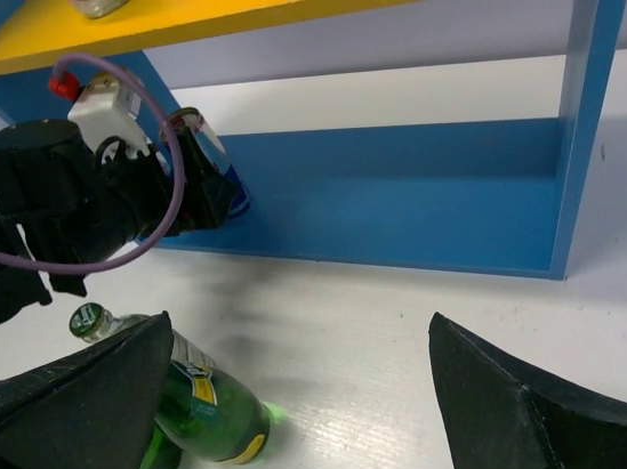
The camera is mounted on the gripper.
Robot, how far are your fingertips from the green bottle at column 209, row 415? Measured from the fingertips, the green bottle at column 209, row 415 is 8.3 in away.
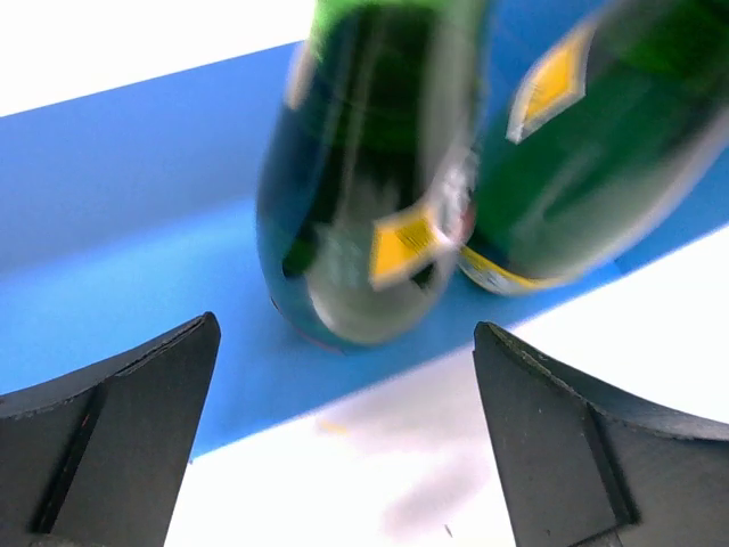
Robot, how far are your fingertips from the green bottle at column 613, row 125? Measured from the fingertips, the green bottle at column 613, row 125 is 3.8 in away.
